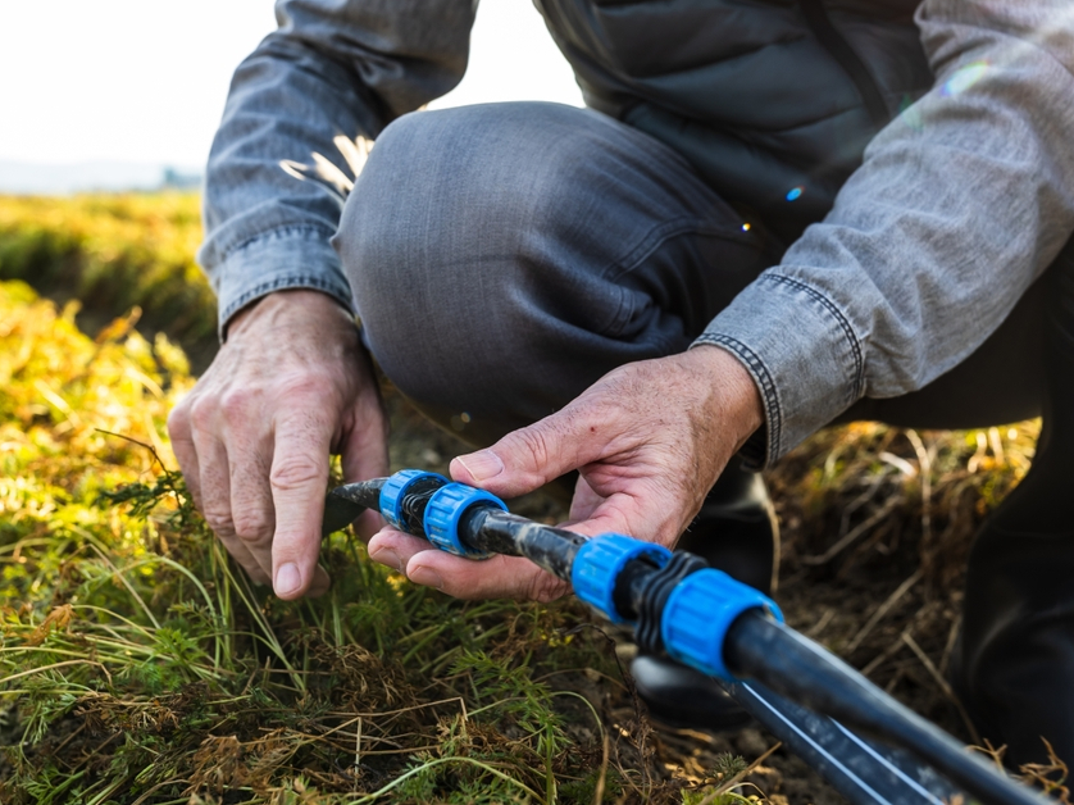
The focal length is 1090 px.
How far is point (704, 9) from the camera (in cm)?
66.7
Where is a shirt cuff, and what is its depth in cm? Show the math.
Pixel: (791, 358)
Edges: (768, 273), (809, 435)
Apparent span = √((809 − 768)² + (435 − 273)²) = 167 px
Actual span ≈ 8.3 cm
Distance = focal length × actual span ÷ apparent span = 1090 × 8.3 ÷ 167 = 54.2 cm
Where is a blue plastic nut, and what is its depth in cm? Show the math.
Pixel: (708, 618)
Edges: (673, 658), (740, 582)
Apparent span = √((740 − 673)² + (658 − 582)²) = 101 px
Actual span ≈ 3.3 cm
Distance = focal length × actual span ÷ apparent span = 1090 × 3.3 ÷ 101 = 35.6 cm
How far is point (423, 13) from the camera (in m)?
0.762
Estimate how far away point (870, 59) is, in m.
0.657
